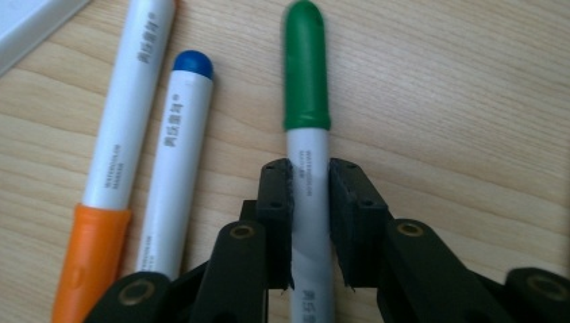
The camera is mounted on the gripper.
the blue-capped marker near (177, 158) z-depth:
0.100 m
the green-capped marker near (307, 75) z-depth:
0.089 m
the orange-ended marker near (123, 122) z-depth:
0.103 m
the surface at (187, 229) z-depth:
0.112 m
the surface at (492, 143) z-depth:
0.112 m
